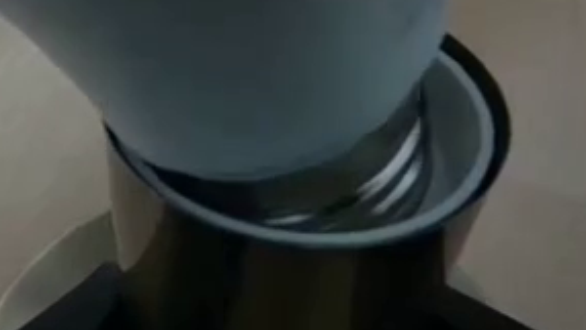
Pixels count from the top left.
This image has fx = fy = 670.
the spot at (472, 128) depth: 7.4 cm
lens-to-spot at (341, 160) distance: 6.6 cm
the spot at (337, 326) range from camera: 7.1 cm
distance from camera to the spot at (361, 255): 6.3 cm
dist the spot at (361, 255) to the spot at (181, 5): 2.8 cm
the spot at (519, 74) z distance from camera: 22.0 cm
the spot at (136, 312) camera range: 8.4 cm
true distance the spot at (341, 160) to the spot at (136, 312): 3.6 cm
